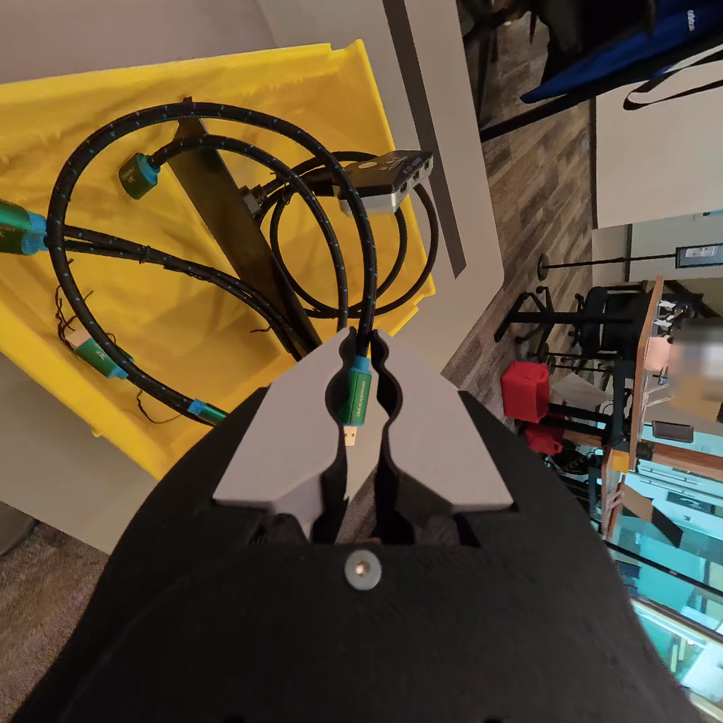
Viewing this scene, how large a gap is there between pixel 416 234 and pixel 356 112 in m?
0.112

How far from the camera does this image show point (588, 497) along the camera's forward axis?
10.648 ft

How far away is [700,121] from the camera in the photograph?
285.6 cm

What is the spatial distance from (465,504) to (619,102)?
4779 mm

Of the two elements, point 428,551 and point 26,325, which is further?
point 26,325

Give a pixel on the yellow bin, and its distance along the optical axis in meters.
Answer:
(273, 78), 0.202 meters

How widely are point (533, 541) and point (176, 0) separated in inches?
15.42

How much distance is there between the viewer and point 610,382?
4933 millimetres

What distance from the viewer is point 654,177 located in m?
3.295

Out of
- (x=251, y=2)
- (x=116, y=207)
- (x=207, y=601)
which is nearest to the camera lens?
(x=207, y=601)

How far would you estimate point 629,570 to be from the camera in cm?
448.0

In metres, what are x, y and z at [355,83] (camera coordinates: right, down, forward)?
(-0.005, -0.222, 0.242)

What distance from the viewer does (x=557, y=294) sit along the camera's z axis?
10.940 feet

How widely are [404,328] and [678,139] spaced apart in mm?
4525

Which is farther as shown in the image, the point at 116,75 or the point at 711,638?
the point at 711,638

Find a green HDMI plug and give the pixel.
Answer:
(355, 397)

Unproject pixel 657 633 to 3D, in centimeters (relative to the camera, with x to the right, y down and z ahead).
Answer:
(421.8, 387.4, 432.6)

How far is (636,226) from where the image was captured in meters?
4.748

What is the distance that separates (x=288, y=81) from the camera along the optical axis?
0.217 m
